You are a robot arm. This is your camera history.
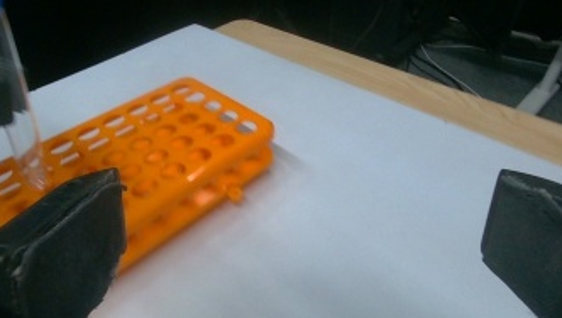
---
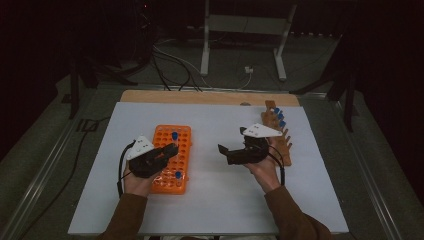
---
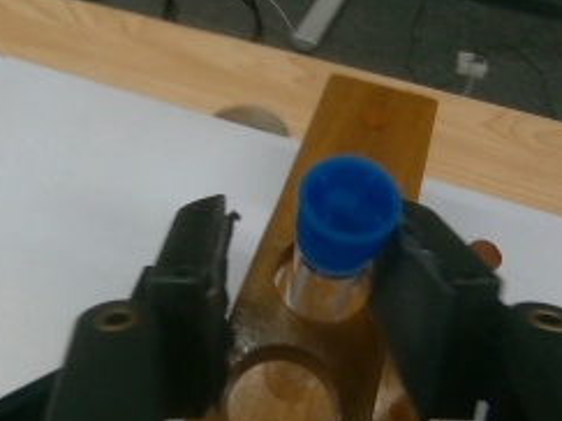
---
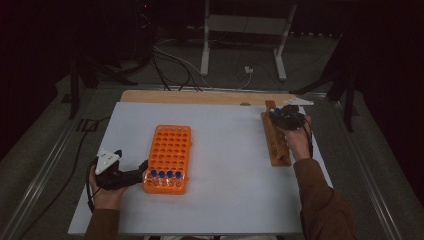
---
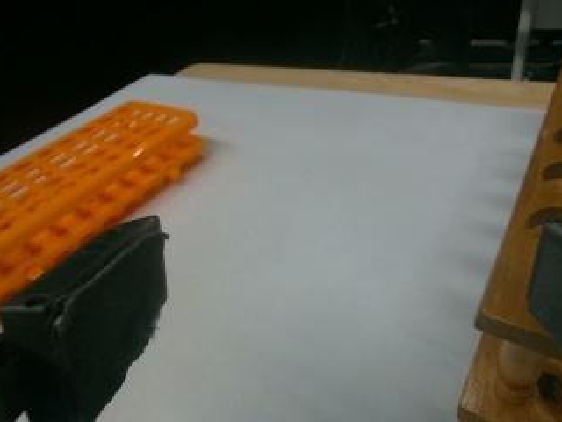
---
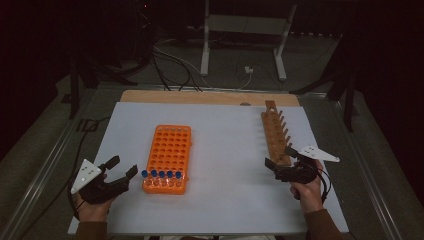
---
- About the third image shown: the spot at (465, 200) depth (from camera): 249 mm.
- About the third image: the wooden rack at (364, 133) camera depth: 148 mm.
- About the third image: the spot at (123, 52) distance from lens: 336 mm.
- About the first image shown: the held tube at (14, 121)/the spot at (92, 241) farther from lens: The held tube at (14, 121).
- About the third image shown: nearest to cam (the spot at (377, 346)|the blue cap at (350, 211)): The blue cap at (350, 211).
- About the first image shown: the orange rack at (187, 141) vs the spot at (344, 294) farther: The orange rack at (187, 141).
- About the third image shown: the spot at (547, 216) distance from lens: 246 mm.
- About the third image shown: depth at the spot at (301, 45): 1362 mm.
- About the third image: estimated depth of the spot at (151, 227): 225 mm.
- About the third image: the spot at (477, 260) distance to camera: 77 mm.
